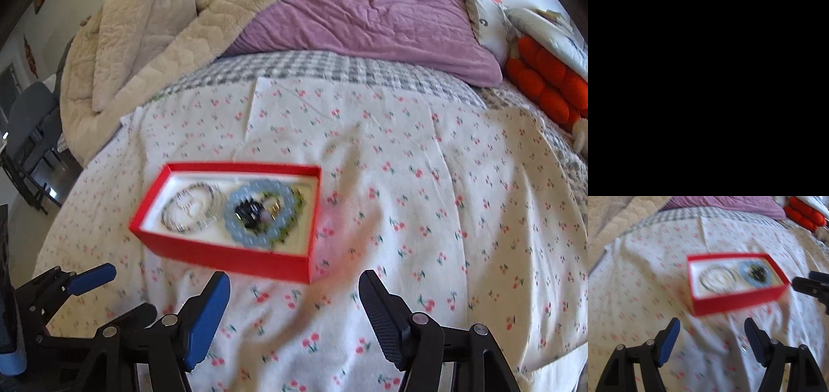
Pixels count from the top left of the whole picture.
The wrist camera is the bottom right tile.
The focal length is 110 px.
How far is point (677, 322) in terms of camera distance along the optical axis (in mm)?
111

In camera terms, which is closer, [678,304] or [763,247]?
[678,304]

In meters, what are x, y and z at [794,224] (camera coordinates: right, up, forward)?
(0.549, 0.438, 0.453)

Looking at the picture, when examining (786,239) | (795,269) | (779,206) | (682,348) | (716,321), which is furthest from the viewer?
(779,206)

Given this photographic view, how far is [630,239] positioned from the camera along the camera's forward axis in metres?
0.278

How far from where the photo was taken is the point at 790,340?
0.155m

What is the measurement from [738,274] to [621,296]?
0.247 meters

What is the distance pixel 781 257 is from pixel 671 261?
0.319 metres

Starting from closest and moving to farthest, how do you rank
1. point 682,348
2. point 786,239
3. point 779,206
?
point 682,348
point 786,239
point 779,206

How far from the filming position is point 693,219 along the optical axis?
312 millimetres

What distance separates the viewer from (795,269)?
0.854 ft

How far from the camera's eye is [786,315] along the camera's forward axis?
0.181 metres

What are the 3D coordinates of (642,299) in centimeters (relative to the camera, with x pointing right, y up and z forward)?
(-12.8, -1.1, 18.9)

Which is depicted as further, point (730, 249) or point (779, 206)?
point (779, 206)

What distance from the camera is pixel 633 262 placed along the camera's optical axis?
24.2 centimetres

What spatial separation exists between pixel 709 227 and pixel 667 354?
34.4cm

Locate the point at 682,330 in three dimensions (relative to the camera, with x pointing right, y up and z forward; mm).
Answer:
(-40, -56, 167)

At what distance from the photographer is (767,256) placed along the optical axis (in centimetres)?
21.7

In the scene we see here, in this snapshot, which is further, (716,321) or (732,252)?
(732,252)

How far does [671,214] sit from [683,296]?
360mm

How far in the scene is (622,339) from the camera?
0.477 feet

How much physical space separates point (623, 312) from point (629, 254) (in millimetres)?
177

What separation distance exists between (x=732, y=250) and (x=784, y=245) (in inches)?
9.18
